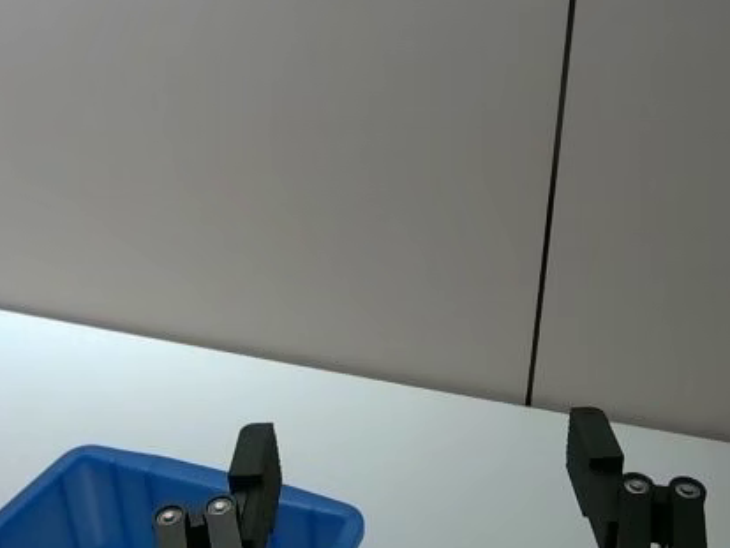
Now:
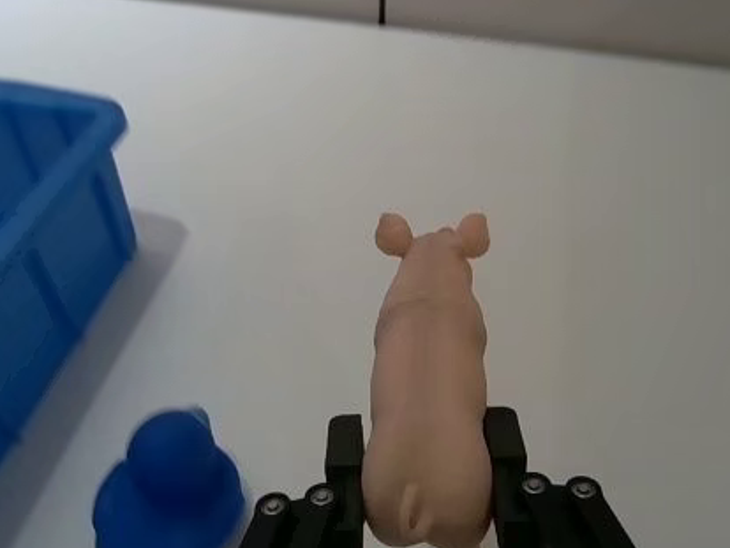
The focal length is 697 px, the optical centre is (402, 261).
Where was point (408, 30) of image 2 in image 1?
[550, 409]
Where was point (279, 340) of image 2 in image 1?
out of view
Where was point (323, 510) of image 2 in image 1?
out of view
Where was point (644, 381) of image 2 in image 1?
out of view
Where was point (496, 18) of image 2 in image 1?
[628, 402]
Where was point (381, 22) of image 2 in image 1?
[527, 397]
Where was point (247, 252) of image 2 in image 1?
out of view
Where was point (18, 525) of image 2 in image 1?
out of view
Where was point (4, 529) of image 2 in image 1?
out of view
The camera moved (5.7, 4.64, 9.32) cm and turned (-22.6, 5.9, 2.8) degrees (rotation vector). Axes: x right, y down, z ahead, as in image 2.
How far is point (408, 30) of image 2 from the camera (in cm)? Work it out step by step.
Same point in image 1: (550, 409)
Lens distortion: small
Corrected for the turn = (550, 409) rotated by (22.6, -5.9, -2.8) degrees = (475, 125)
Parallax in y = 125 - 30 = 95 px
Pixels from centre = 125 - 261 = -136 px
Depth = (focal length · move down - pixels from centre · move ahead) / parallax = (697 · 4.64 - (-136) · 9.32) / 95 = (3234.08 - (-1267.52)) / 95 = 4501.6 / 95 = 47.4 cm
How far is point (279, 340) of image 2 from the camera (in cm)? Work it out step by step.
Same point in image 1: out of view, so can't triangulate
Depth by eye ≈ 28.9 cm
